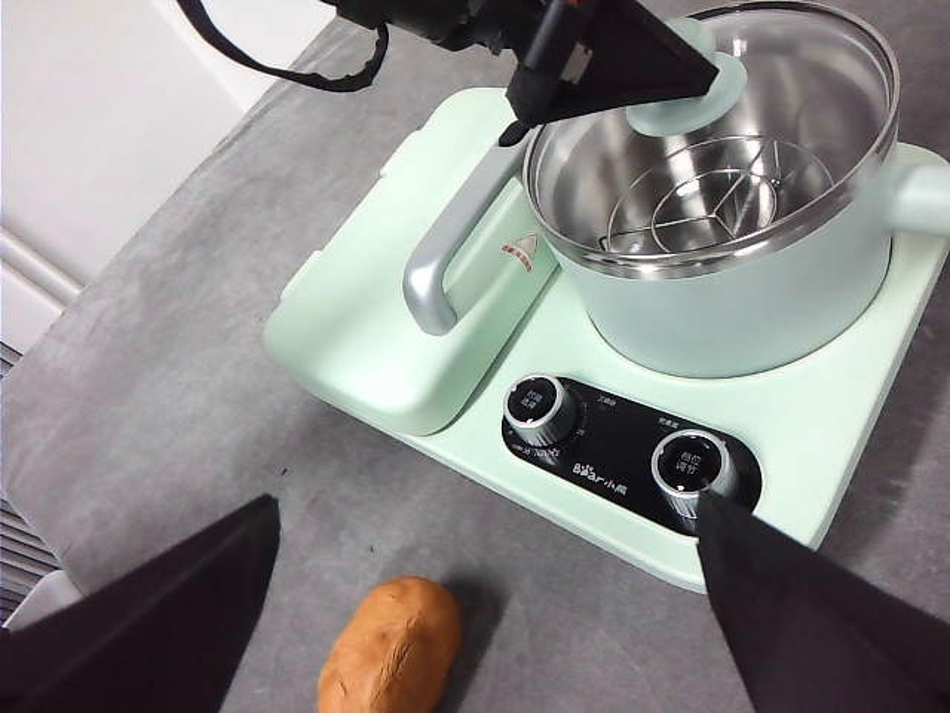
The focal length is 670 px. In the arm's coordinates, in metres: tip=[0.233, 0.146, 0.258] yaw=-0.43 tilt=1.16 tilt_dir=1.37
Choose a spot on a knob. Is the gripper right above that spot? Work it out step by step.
Knob: pixel (539, 404)
Where the gripper would land: below the picture
Error right in the picture ≈ -0.046 m
Error up in the picture ≈ 0.144 m
Picture right, in the arm's axes = (cos(yaw), sin(yaw)) = (cos(-0.43), sin(-0.43)) = (0.909, -0.417)
Picture up, in the arm's axes = (-sin(yaw), cos(yaw)) = (0.417, 0.909)
Move = error right * picture right + error up * picture up = -0.046 * (0.909, -0.417) + 0.144 * (0.417, 0.909) = (0.018, 0.150) m
Goal = tip + move = (0.233, 0.146) + (0.018, 0.150) = (0.251, 0.296) m
Length of the move = sqrt(0.018^2 + 0.150^2) = 0.151 m
Lined up (within 0.02 m)? 0.151 >= 0.02, so no
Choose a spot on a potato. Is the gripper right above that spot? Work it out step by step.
Potato: pixel (391, 660)
Where the gripper would land: below the picture
Error right in the picture ≈ -0.142 m
Error up in the picture ≈ 0.046 m
Picture right, in the arm's axes = (cos(yaw), sin(yaw)) = (cos(-0.43), sin(-0.43)) = (0.909, -0.417)
Picture up, in the arm's axes = (-sin(yaw), cos(yaw)) = (0.417, 0.909)
Move = error right * picture right + error up * picture up = -0.142 * (0.909, -0.417) + 0.046 * (0.417, 0.909) = (-0.110, 0.101) m
Goal = tip + move = (0.233, 0.146) + (-0.110, 0.101) = (0.123, 0.247) m
Length of the move = sqrt((-0.110)^2 + 0.101^2) = 0.149 m
Lined up (within 0.02 m)? 0.149 >= 0.02, so no
